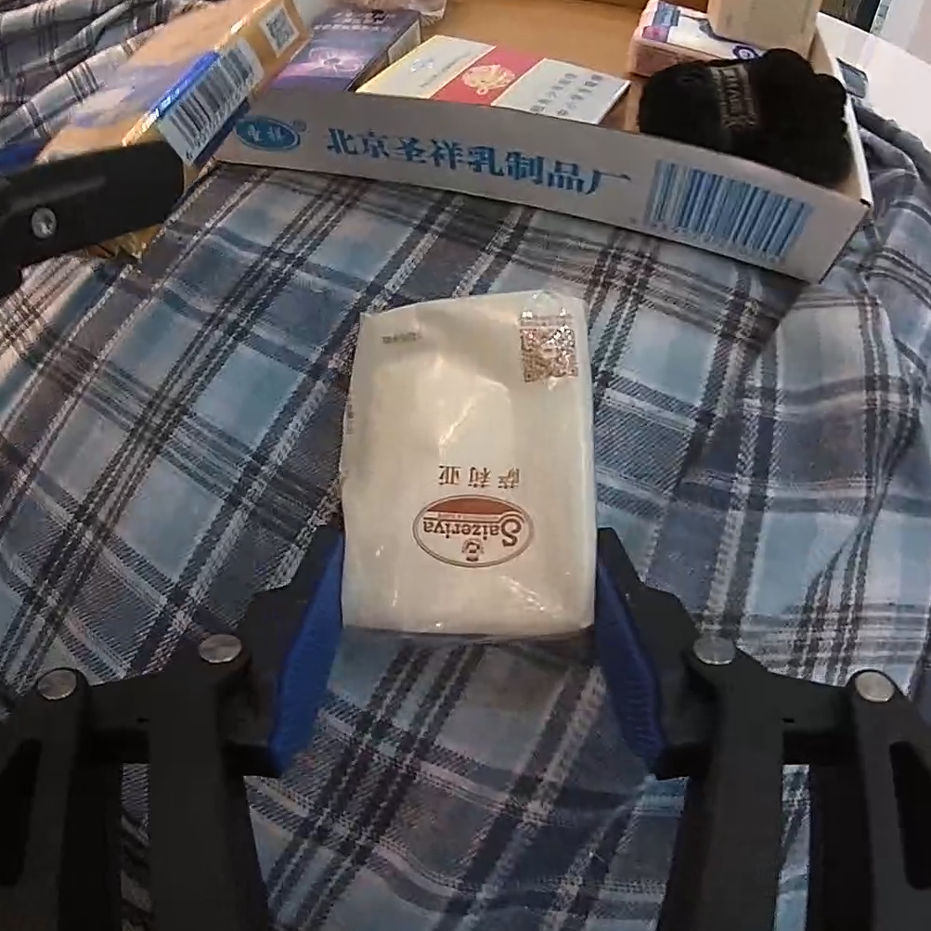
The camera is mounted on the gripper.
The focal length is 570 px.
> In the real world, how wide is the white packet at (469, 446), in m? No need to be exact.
0.05 m, roughly.
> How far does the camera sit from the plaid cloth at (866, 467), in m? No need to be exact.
About 0.11 m.
